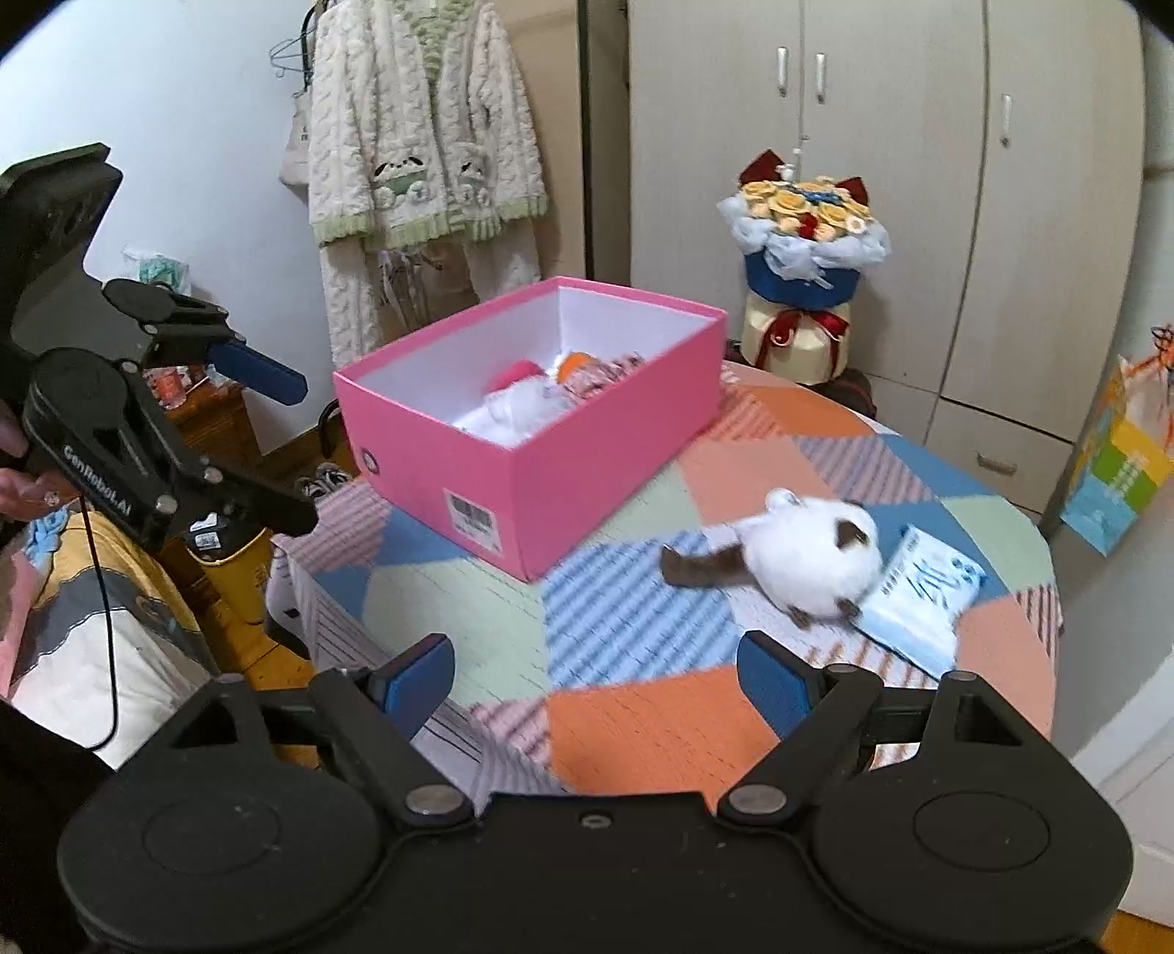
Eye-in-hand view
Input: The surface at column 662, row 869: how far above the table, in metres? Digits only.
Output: 0.212
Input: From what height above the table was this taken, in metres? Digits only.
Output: 0.269
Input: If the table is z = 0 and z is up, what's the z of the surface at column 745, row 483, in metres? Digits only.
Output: 0.000
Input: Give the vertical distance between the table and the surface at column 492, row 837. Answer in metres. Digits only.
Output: 0.210
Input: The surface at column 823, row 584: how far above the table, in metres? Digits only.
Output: 0.045
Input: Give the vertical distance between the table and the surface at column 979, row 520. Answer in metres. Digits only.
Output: 0.000
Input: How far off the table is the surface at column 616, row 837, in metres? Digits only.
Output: 0.210
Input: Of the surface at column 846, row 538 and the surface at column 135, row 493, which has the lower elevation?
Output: surface at column 846, row 538
